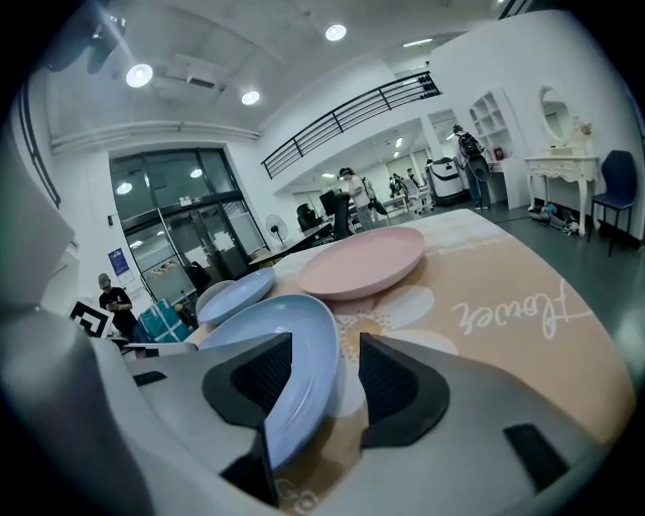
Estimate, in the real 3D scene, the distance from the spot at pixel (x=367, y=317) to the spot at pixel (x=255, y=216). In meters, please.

About 5.07 meters

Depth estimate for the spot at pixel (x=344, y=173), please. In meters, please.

About 2.69 meters

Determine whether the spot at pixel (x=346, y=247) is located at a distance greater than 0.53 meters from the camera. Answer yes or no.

No

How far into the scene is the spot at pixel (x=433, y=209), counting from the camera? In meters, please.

About 3.06 meters

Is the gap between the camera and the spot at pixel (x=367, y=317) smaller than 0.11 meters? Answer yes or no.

No

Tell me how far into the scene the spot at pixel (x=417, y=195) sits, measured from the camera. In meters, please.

About 3.00 meters

